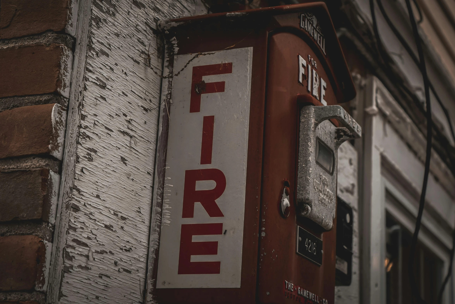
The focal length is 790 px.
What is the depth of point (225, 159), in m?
0.877
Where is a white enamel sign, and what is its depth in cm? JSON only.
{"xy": [205, 171], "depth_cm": 88.0}
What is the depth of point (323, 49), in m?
1.011
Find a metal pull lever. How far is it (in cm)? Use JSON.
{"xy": [321, 161], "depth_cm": 93.8}
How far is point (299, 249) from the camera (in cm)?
89.1
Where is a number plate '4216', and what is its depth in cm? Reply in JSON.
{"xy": [309, 246], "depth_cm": 91.8}
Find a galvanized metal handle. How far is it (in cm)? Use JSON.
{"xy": [339, 116], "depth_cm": 91.0}
